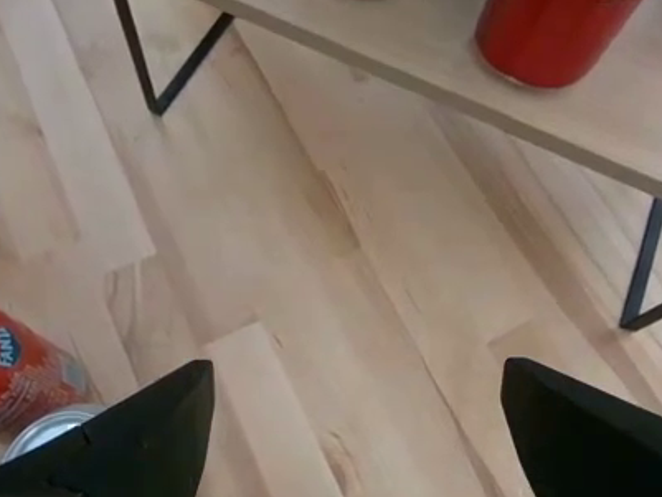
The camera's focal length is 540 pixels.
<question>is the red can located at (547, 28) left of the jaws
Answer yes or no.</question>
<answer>no</answer>
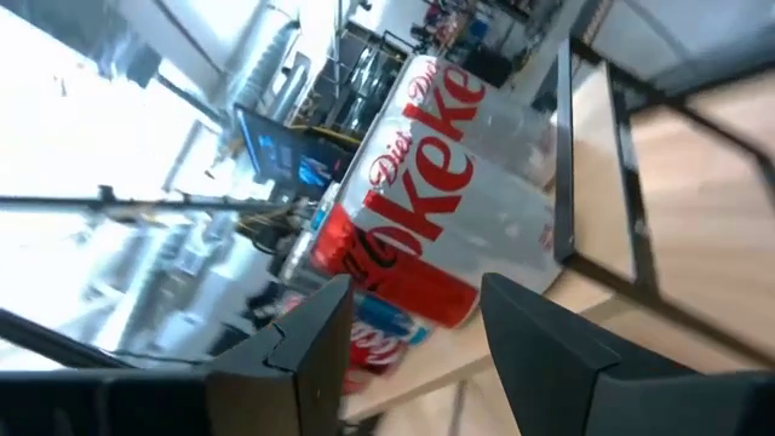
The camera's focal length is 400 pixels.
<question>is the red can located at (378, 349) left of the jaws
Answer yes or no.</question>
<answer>yes</answer>
